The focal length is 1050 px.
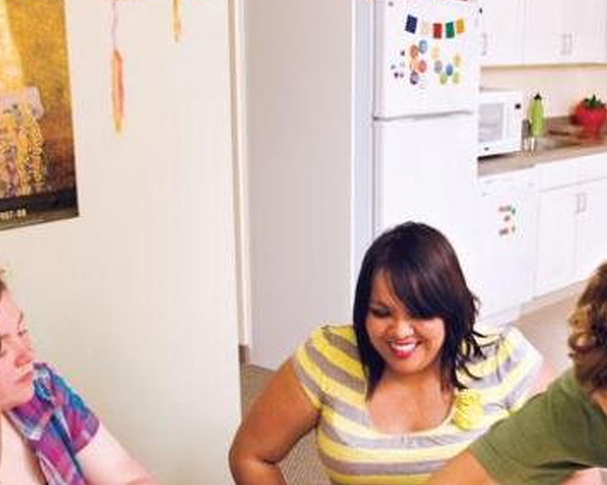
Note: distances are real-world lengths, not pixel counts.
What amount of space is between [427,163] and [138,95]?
2.28m

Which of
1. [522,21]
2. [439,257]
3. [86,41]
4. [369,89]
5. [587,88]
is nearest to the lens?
[439,257]

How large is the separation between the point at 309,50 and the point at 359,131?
430 mm

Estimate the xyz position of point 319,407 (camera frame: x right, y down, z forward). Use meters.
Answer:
(0.03, 0.34, 2.14)

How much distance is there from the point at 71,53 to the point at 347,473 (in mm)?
1311

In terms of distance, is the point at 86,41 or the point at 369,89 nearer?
the point at 86,41

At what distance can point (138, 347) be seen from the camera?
2.98m

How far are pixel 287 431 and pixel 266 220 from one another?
2935 millimetres

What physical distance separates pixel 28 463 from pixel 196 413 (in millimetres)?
1226

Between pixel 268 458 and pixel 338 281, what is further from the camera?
pixel 338 281

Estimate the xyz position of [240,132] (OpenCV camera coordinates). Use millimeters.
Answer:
(-294, -515, 5057)

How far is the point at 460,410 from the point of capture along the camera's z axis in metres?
2.10

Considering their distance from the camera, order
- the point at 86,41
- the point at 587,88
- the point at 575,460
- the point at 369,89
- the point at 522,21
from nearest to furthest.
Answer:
the point at 575,460
the point at 86,41
the point at 369,89
the point at 522,21
the point at 587,88

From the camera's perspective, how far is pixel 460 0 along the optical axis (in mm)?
5113

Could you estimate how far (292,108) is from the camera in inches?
192

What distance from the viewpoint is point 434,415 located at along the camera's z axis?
6.97 feet

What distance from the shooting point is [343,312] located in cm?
484

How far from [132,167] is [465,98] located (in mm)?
2586

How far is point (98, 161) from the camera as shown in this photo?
2823 mm

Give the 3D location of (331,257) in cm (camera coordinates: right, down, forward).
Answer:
(13, 7, 484)

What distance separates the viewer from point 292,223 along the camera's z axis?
16.3 ft

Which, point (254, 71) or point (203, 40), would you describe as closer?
point (203, 40)

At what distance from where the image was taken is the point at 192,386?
10.3 ft
